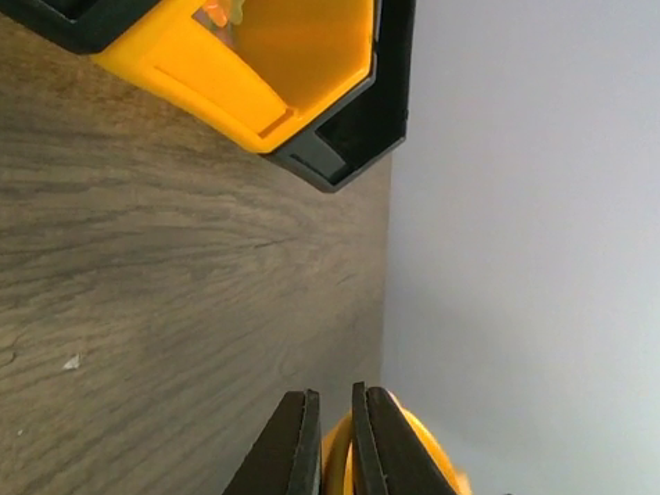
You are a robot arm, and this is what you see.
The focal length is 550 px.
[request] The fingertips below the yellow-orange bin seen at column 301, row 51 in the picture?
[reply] Yes.
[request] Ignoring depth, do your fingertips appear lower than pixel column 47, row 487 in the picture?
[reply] No.
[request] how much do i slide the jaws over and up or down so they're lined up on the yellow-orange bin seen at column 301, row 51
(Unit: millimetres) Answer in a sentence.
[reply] The horizontal and vertical correction to target the yellow-orange bin is 16 mm to the left and 37 mm up.
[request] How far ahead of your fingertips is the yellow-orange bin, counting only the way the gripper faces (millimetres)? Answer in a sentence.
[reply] The yellow-orange bin lies ahead of the gripper tips, along the gripper axis, by 199 mm.
